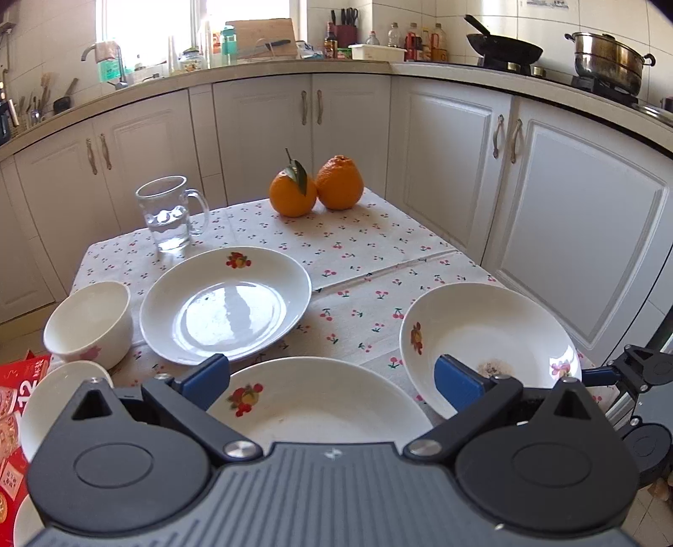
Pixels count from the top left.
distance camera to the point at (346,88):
109.4 cm.
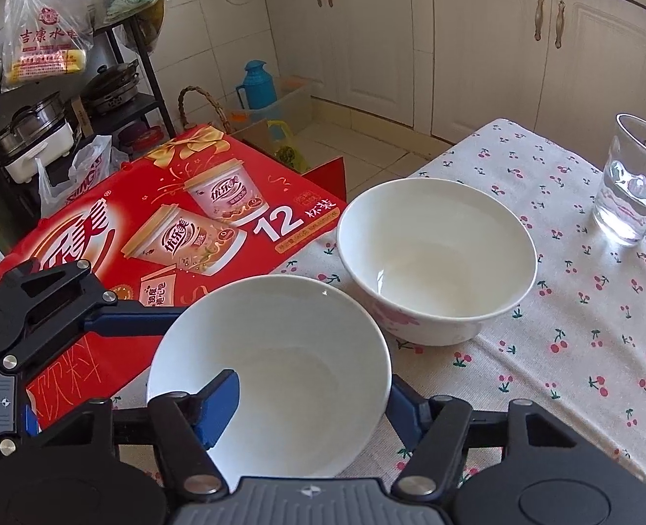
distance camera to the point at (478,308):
21.0 cm.
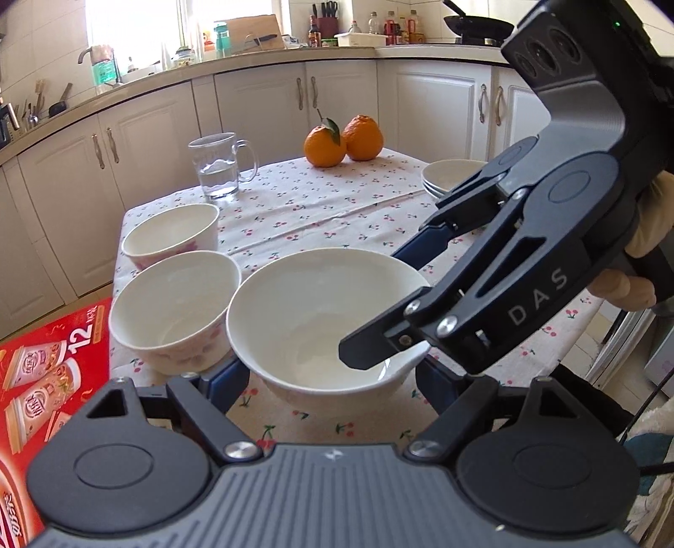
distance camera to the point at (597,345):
78.3 cm.
